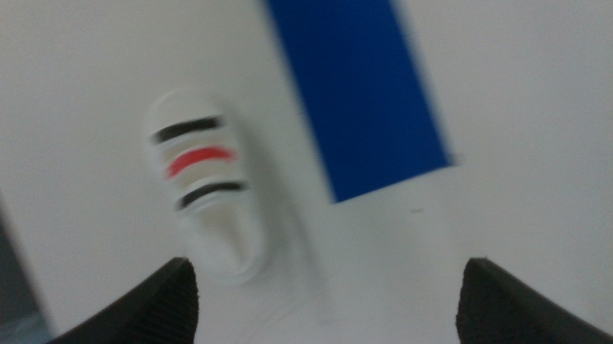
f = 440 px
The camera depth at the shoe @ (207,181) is 9 inches.
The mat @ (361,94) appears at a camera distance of 13 inches.
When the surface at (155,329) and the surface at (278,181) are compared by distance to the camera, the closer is the surface at (155,329).
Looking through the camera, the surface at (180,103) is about 10 inches away.
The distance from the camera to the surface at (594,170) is 14 inches.
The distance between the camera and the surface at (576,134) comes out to 14 inches.
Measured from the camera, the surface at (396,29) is 13 inches away.
